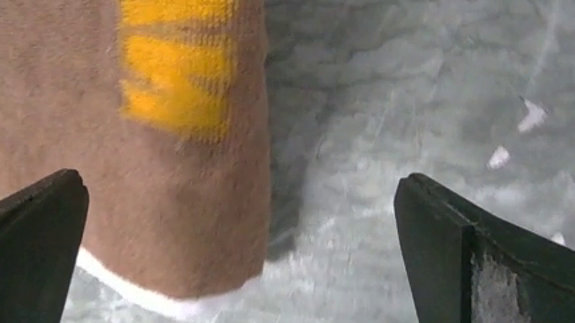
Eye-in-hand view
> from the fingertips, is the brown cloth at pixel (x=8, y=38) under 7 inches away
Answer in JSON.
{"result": true}
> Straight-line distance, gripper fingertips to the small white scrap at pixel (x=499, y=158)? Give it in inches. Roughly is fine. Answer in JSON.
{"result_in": 3}
